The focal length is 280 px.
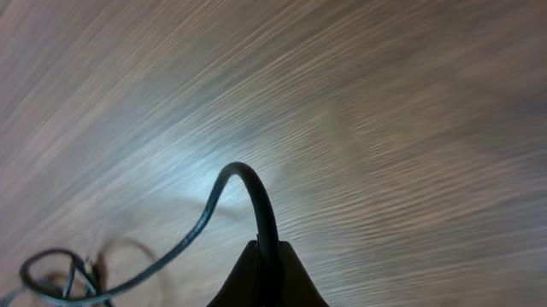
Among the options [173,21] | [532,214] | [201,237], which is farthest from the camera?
[201,237]

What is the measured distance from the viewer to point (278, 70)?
0.20 metres

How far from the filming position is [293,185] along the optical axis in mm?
208

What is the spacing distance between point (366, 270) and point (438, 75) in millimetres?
137

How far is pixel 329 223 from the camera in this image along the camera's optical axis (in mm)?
201

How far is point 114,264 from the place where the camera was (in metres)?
0.30

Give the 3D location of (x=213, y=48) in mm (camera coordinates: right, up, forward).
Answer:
(-45, 83, 218)

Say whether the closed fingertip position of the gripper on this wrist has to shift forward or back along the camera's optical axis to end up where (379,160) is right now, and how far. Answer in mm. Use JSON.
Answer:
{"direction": "forward", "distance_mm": 86}

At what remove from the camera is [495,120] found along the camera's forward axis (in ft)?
0.51

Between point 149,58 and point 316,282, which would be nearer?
point 316,282

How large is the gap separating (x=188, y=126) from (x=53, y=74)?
0.19 metres

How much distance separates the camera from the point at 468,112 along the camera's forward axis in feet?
0.52

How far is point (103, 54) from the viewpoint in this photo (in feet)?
0.87

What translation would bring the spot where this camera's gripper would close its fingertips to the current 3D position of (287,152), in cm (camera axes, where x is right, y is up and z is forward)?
(1.3, 3.5, 11.1)

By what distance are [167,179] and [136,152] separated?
0.04 metres

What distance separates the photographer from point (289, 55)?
0.20 m

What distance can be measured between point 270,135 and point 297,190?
46 mm

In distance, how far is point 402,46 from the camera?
16.6 centimetres

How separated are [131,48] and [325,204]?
219 millimetres

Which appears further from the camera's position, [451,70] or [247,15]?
[247,15]

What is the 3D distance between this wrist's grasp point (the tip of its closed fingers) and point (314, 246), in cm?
12.3

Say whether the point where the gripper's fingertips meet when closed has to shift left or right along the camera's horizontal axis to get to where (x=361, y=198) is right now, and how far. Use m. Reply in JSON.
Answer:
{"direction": "right", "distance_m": 0.062}

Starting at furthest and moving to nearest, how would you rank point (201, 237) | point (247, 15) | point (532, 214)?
point (201, 237)
point (247, 15)
point (532, 214)

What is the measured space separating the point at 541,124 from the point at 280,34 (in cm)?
16.1

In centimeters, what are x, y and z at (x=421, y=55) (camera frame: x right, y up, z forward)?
(9.0, 5.8, 16.3)

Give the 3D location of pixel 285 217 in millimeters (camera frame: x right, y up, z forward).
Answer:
(11, -50, 214)

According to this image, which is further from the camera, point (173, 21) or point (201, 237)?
point (201, 237)
